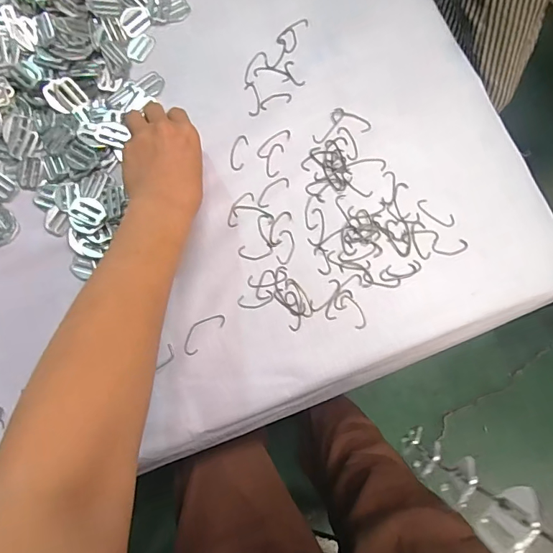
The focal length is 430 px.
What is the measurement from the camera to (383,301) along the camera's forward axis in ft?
1.308

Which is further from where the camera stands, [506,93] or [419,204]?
[506,93]

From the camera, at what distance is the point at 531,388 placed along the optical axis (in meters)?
1.152

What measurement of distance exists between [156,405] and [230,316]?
100mm

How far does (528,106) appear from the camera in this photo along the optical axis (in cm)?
126.3

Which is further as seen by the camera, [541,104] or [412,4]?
[541,104]

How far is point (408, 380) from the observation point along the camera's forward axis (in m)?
1.151

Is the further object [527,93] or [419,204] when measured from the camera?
[527,93]

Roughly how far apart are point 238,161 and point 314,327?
0.179m

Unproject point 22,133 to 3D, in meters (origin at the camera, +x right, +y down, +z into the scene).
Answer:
(-0.251, -0.141, 0.429)

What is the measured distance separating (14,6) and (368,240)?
0.413m

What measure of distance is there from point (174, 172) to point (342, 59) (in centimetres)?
23.0

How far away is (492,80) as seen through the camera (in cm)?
77.6

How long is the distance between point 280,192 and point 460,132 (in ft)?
0.622

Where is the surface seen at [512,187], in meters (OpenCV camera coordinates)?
(0.229, -0.087, 0.420)

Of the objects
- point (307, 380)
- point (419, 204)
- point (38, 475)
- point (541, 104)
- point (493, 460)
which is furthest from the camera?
point (541, 104)

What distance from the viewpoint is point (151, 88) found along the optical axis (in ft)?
1.450

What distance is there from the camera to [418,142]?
1.420ft

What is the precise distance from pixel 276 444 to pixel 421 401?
0.396 m

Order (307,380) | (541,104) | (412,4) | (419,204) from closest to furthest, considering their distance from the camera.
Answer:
(307,380) → (419,204) → (412,4) → (541,104)

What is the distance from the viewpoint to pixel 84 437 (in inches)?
8.43

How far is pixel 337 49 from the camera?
0.452m

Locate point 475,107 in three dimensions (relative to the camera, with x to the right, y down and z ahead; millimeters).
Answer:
(201, -170, 436)
